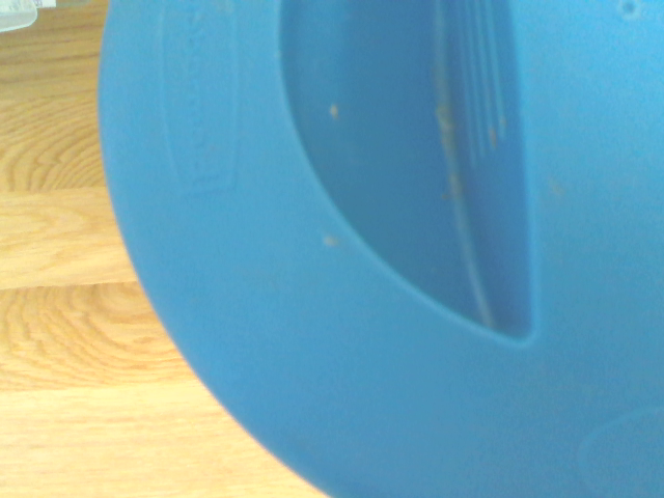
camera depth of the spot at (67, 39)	34.4 cm
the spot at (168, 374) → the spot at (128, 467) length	4.8 cm
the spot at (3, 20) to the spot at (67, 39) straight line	3.9 cm
